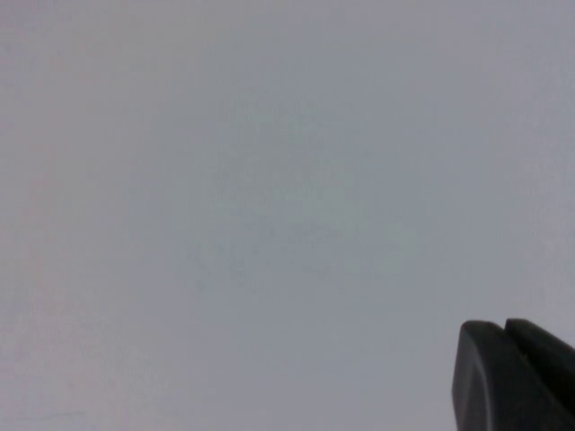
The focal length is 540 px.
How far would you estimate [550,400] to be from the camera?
0.269ft

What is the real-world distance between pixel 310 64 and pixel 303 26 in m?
0.027

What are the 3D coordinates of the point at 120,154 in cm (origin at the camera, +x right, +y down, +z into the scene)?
(-12.2, -4.9, 39.6)

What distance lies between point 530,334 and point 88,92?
367mm

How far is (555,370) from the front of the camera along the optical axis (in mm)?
92

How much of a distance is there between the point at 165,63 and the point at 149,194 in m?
0.095

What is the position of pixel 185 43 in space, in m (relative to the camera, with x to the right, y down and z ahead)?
(-0.074, -0.128, 0.394)

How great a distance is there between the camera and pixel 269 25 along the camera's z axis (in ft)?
1.283

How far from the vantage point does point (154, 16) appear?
1.291 feet

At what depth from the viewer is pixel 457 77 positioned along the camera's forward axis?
386mm

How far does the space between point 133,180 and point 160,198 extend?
24 millimetres

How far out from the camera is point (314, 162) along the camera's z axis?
0.390 m

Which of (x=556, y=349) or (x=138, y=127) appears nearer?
(x=556, y=349)

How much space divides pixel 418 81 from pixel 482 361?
1.055ft

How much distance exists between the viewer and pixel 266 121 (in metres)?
0.391

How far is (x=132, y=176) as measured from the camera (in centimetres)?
39.6

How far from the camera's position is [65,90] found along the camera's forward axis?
397 millimetres

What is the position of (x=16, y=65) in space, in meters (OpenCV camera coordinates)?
(-0.197, -0.113, 0.398)

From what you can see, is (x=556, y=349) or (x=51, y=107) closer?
(x=556, y=349)

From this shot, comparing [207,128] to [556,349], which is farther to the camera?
[207,128]

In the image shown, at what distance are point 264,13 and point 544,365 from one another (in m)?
0.347
